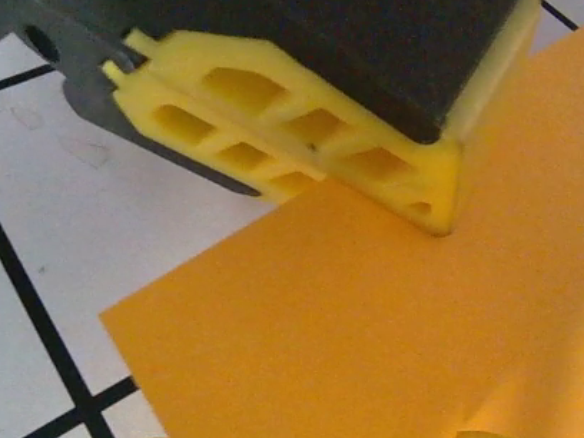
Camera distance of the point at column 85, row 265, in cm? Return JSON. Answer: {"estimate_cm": 13.7}
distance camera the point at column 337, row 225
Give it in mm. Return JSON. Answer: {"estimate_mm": 102}
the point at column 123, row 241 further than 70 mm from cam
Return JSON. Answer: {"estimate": true}
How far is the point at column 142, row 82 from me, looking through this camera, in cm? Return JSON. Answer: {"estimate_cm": 8.1}
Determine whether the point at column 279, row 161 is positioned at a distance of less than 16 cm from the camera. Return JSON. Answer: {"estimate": true}
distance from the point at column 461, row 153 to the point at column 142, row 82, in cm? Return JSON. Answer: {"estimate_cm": 4.5}
